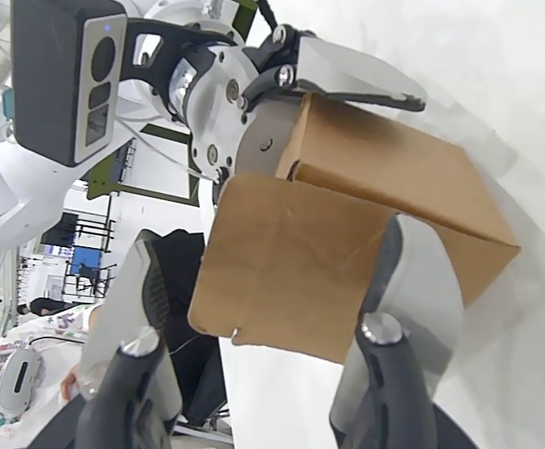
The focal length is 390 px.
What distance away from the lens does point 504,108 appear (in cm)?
17.2

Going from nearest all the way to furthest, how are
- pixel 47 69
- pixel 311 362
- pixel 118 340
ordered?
1. pixel 118 340
2. pixel 47 69
3. pixel 311 362

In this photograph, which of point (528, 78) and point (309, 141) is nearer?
point (309, 141)

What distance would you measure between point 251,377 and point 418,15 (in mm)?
336

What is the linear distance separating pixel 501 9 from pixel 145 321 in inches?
8.20

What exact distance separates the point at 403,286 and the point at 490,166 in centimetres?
11.5

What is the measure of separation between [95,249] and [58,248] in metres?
0.605

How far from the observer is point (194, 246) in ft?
2.521

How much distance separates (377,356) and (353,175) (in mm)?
65

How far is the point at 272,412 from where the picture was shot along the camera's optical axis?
13.12 inches

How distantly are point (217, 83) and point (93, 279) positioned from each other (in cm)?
591.5

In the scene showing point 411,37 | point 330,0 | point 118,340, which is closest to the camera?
point 118,340

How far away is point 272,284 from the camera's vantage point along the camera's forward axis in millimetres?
134

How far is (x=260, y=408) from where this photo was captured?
0.354m

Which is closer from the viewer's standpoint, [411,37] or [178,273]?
[411,37]

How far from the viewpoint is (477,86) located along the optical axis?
18.8 cm

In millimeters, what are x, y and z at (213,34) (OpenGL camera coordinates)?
(-32, 105, -215)

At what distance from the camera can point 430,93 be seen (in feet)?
0.706

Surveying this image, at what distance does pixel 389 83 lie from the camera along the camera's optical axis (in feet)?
0.484

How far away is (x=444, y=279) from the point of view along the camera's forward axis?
0.094m

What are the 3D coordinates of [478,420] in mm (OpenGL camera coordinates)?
(91, -86, -160)

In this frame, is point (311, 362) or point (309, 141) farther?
point (311, 362)

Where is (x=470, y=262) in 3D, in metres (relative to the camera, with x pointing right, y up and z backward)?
(0.071, -0.013, -0.135)
